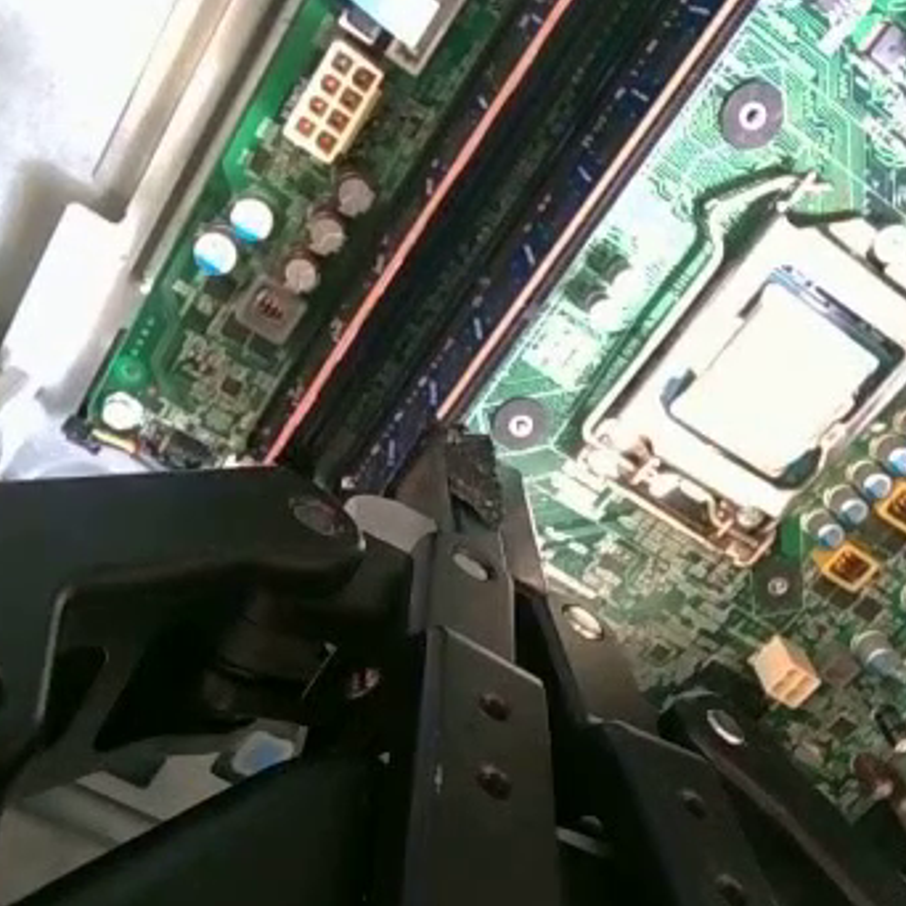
teleop here, will the square silver processor located at (793,343) fit between the pads at 2 inches open? Return a boolean.
=> False
